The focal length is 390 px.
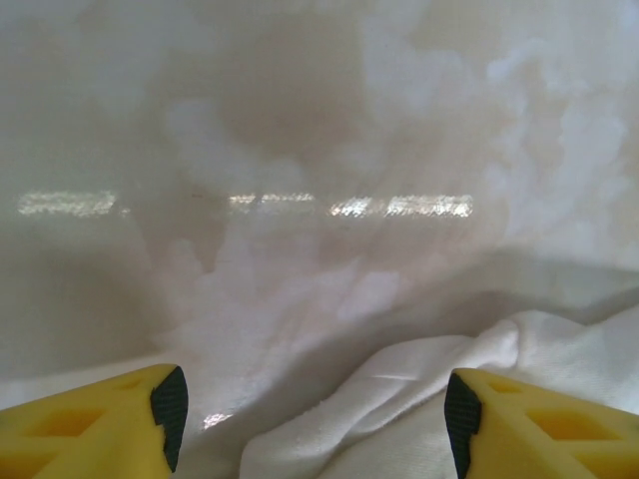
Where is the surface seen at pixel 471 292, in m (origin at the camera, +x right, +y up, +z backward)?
(0.051, -0.016, -0.126)

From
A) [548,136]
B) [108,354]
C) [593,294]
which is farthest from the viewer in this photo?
[593,294]

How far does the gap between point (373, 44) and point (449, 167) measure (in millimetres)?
40

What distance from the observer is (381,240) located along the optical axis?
0.367 ft

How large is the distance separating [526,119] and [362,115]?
0.174 feet

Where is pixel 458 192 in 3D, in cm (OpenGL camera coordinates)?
(4.3, 1.5, -11.5)

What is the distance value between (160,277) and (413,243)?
0.070 metres

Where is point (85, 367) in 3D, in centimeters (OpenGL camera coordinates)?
(-5.7, -3.1, -9.7)

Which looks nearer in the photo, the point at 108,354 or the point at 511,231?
the point at 108,354

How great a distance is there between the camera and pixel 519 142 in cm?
11.7

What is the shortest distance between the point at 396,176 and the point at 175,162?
58 millimetres

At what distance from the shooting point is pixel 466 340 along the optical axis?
126 mm

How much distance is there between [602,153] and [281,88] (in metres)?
0.109

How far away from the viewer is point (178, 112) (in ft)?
0.289

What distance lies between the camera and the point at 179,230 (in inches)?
3.74

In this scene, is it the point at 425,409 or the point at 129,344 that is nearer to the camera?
the point at 129,344

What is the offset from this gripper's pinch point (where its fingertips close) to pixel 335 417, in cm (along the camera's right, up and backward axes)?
(0.6, -1.7, -2.1)

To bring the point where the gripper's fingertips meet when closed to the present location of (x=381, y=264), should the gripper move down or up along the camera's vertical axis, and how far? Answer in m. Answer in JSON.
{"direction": "up", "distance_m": 0.028}

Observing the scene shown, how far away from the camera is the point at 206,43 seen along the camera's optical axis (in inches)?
3.40

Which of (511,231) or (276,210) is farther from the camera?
(511,231)

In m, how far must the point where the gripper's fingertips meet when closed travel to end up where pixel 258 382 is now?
0.025

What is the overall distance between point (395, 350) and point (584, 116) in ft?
0.309

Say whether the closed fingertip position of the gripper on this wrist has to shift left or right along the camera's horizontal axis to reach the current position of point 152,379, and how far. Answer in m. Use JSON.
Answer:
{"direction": "left", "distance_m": 0.034}

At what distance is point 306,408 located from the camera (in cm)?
11.9

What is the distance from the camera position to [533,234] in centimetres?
12.8

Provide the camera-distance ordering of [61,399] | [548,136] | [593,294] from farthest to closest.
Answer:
[593,294] → [548,136] → [61,399]

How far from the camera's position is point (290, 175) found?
0.099 metres
